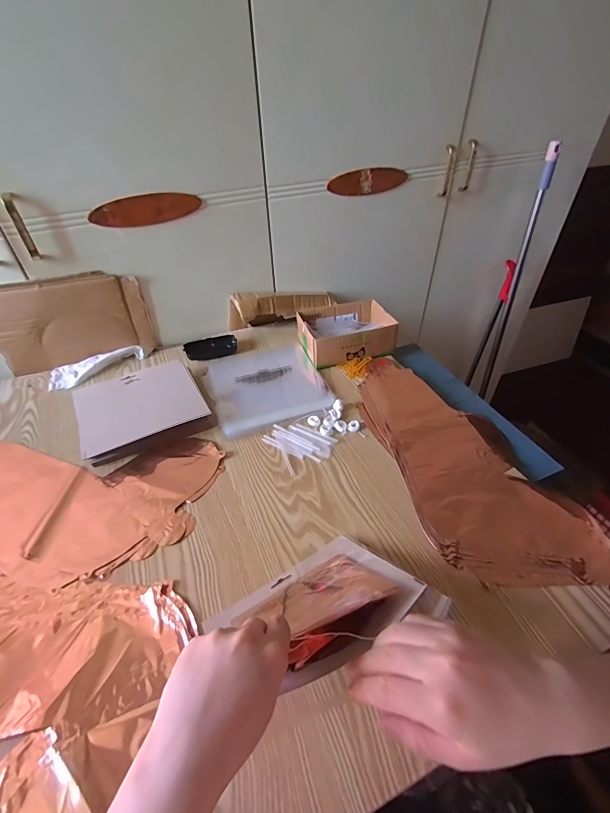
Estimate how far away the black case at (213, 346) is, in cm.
78.6
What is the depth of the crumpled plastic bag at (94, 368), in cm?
74.9
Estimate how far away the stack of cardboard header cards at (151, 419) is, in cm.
63.6
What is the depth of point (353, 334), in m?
0.753
